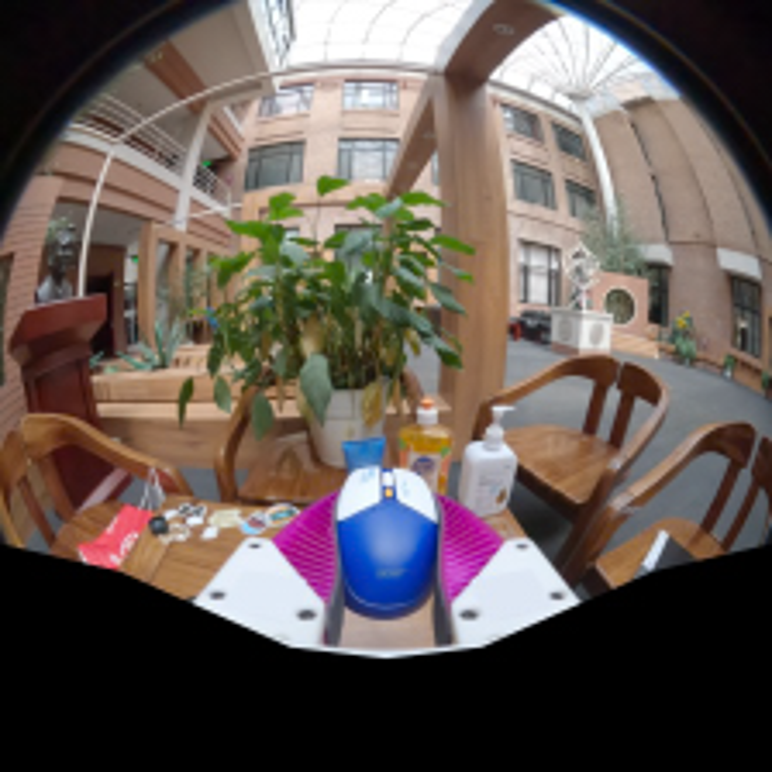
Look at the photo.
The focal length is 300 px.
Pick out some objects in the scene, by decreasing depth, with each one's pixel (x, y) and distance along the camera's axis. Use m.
1. green potted plant: [618, 249], 5.796 m
2. wooden chair: [291, 470], 0.924 m
3. wooden chair: [570, 470], 0.863 m
4. white pump bottle: [487, 466], 0.444 m
5. blue tube: [356, 453], 0.435 m
6. orange liquid bottle: [425, 446], 0.421 m

